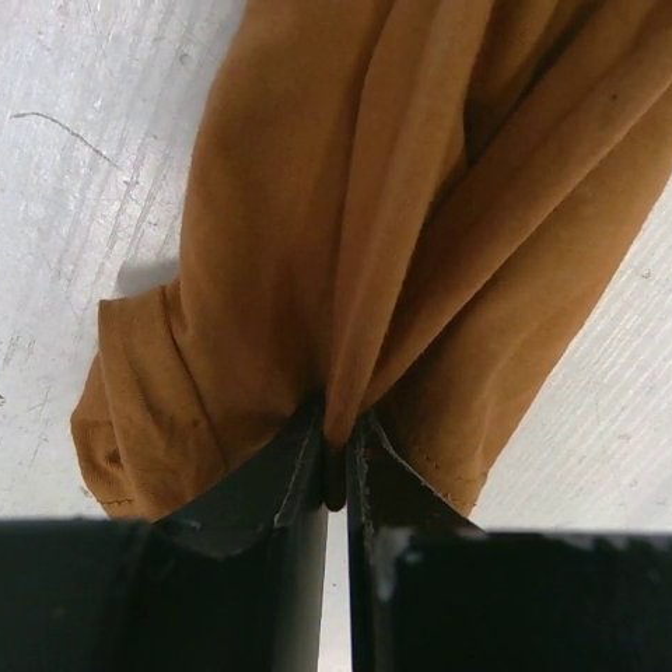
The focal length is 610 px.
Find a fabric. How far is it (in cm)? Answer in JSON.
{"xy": [443, 139], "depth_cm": 10.6}
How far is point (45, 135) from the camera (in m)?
0.114
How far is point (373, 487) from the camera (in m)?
0.089
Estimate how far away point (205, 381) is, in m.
0.127
